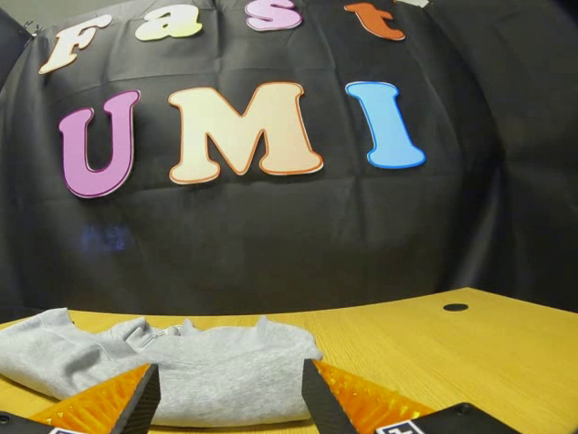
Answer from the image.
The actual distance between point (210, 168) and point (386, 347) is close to 56.7 cm.
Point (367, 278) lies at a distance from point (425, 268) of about 17.8 cm.
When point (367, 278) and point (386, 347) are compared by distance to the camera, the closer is point (386, 347).
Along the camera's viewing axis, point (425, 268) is 71.6 cm out.
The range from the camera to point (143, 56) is 68.5 cm.
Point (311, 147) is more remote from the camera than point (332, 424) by 61.9 cm.
